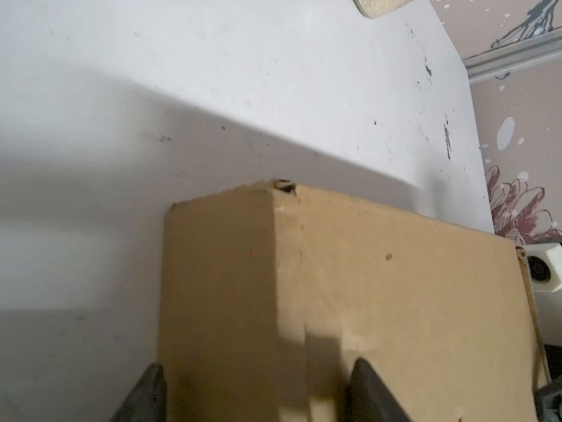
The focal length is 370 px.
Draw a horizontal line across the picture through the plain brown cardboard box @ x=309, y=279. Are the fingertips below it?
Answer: yes
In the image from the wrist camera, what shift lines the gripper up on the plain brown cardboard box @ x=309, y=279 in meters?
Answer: 0.014 to the right, 0.025 up
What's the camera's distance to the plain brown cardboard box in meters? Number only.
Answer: 0.089
